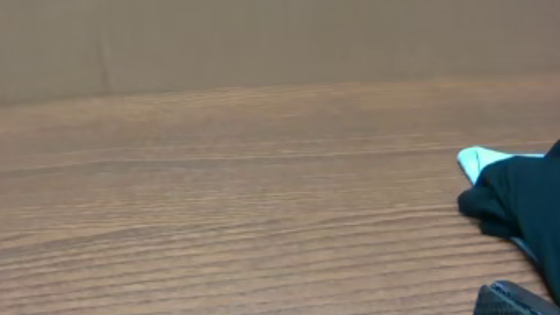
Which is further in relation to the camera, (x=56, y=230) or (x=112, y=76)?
(x=112, y=76)

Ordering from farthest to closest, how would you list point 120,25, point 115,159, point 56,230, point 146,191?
point 120,25 > point 115,159 > point 146,191 > point 56,230

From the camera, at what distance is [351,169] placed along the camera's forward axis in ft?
1.556

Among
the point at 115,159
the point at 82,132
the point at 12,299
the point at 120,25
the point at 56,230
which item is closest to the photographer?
the point at 12,299

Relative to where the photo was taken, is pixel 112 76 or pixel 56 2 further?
pixel 112 76

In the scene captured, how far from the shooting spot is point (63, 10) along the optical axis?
0.557m

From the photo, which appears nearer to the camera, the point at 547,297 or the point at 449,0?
the point at 547,297

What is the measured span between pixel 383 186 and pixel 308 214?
7.4 centimetres

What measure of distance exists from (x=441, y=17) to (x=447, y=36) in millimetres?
26

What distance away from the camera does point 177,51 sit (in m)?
0.599

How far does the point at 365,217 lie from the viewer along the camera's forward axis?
41.7 centimetres

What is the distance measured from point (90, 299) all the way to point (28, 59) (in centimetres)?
35.7

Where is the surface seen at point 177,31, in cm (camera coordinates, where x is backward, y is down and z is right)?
(-58.6, -14.2, -11.6)

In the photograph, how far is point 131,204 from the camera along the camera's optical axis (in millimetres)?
430

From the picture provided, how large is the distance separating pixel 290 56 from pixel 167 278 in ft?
1.102

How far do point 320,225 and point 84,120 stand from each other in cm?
30.0

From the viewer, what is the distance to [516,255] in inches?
14.98

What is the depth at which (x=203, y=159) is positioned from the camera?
49.0cm

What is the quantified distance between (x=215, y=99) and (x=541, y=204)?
350 mm

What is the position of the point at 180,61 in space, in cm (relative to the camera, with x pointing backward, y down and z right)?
(-60.5, -11.2, -11.6)

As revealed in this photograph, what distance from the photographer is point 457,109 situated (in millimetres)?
569

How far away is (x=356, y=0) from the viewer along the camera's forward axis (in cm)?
59.1

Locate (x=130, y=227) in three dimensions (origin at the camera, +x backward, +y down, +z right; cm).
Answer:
(-40.5, 5.3, -11.6)
